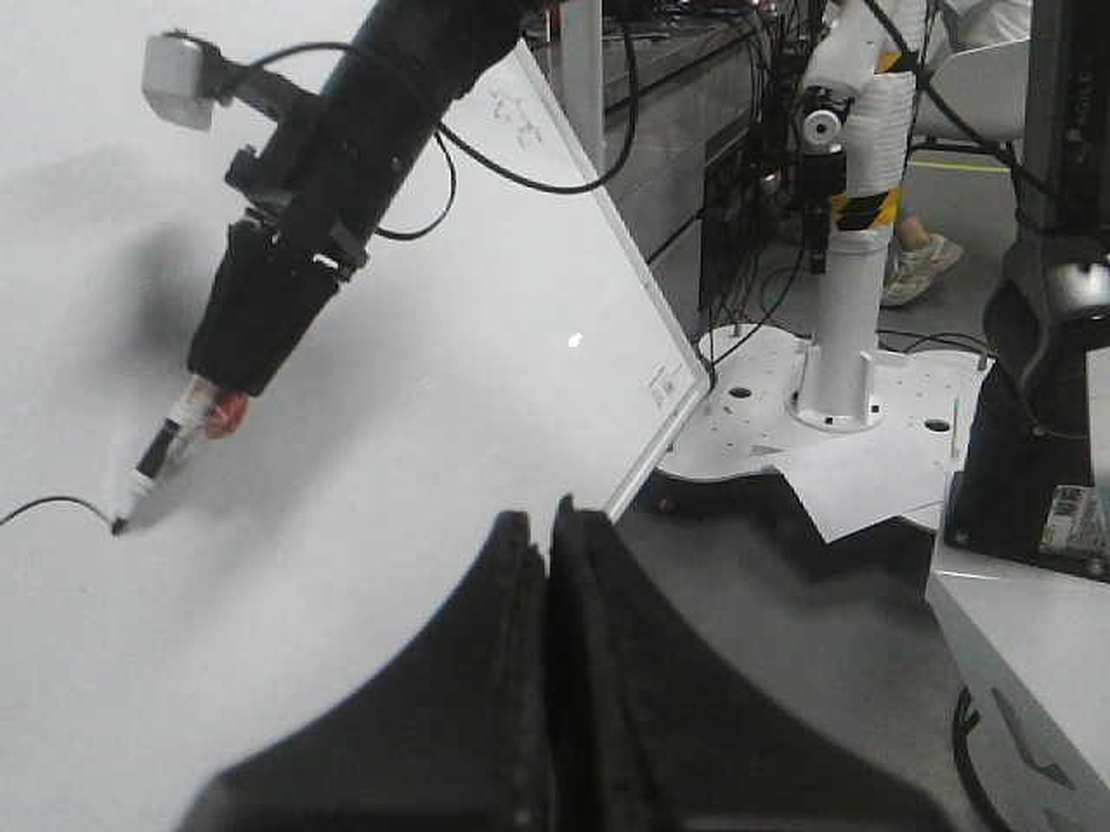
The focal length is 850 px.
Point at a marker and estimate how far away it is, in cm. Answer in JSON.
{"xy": [191, 408], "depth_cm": 40.7}
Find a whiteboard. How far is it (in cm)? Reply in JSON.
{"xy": [503, 364], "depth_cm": 65.2}
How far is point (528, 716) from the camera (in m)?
0.073
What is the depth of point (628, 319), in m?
0.822
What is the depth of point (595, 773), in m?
0.070
